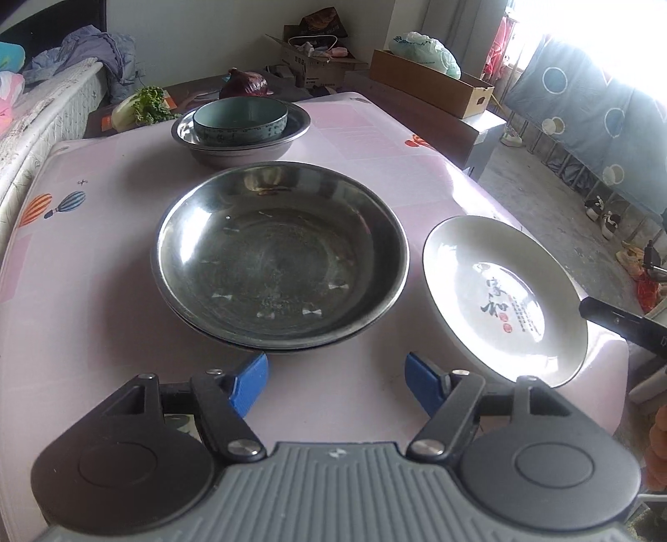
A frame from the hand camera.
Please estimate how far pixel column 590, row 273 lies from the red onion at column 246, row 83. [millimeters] 1626 mm
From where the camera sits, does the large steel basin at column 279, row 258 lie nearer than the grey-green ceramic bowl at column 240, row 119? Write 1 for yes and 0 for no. 1
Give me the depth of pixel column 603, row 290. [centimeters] 111.2 cm
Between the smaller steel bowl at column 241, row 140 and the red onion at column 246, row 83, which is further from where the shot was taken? The red onion
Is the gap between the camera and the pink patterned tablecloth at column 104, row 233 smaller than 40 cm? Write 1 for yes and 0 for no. 1
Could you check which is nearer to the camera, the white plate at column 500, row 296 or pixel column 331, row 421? Pixel column 331, row 421
